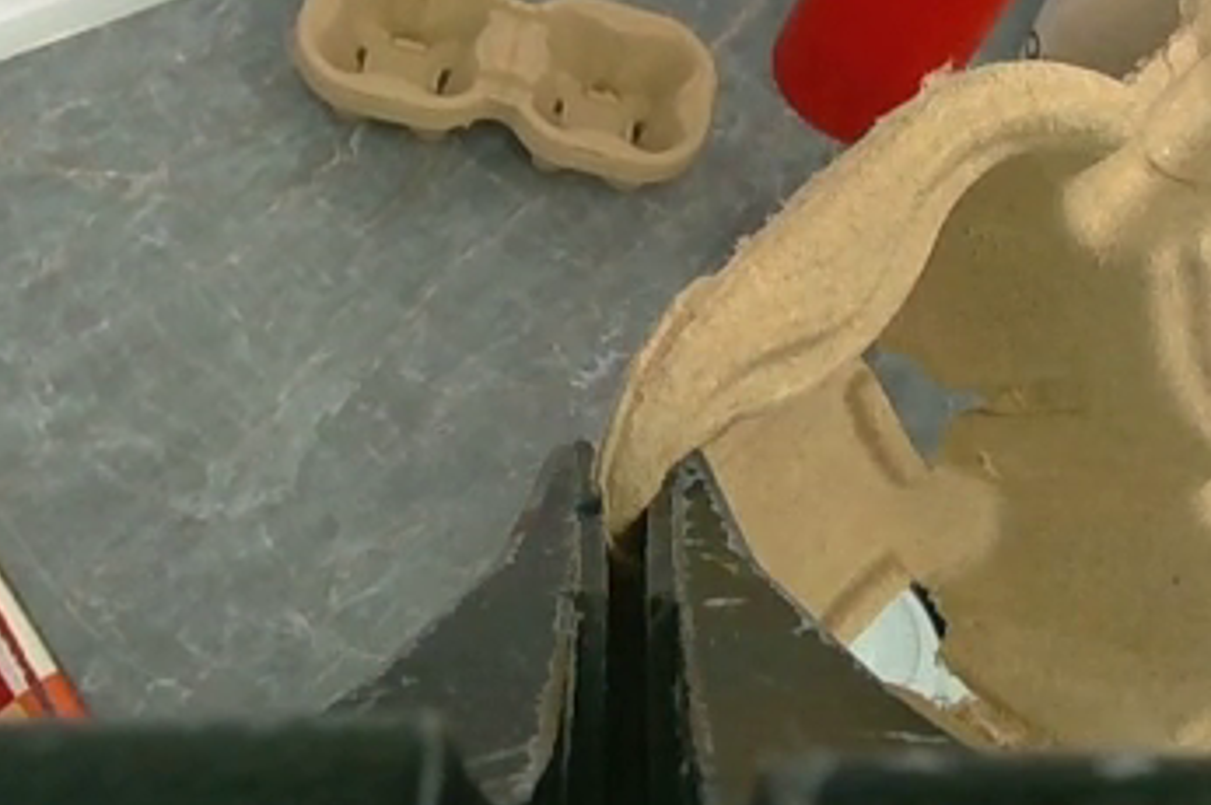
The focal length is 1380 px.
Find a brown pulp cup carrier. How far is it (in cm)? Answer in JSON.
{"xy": [414, 36], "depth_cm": 74.3}
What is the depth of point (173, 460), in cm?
61.4
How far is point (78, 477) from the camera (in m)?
0.600
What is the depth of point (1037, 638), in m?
0.187
